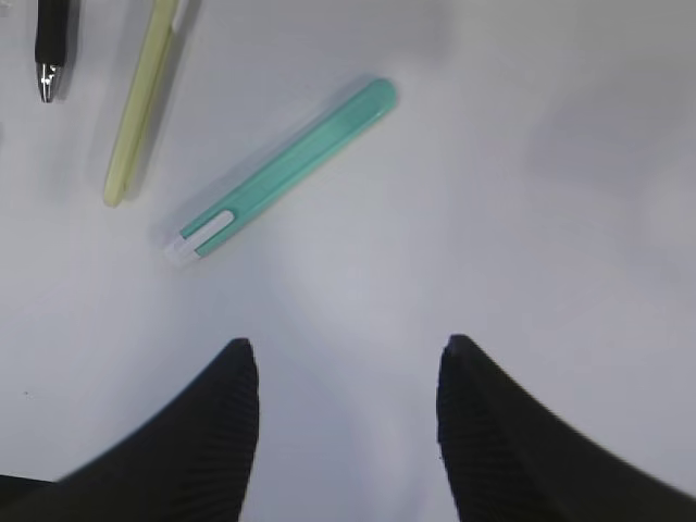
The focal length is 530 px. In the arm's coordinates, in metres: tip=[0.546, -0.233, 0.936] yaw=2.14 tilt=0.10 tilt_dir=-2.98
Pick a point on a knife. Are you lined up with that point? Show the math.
Knife: pixel (285, 165)
Where the gripper would land: (327, 195)
Error right in the image ≈ -0.019 m
Error up in the image ≈ 0.016 m
Image right, in the arm's axes = (cos(yaw), sin(yaw)) = (cos(2.14), sin(2.14)) = (-0.539, 0.842)
Image up, in the arm's axes = (-sin(yaw), cos(yaw)) = (-0.842, -0.539)
Move = error right × image right + error up × image up = -0.019 × (-0.539, 0.842) + 0.016 × (-0.842, -0.539) = (-0.003, -0.025) m
Goal = tip + move = (0.546, -0.233) + (-0.003, -0.025) = (0.543, -0.258) m
Length of the move = √((-0.003)² + (-0.025)²) = 0.025 m
Lined up (within 0.02 m)? 0.025 ≥ 0.02, so no
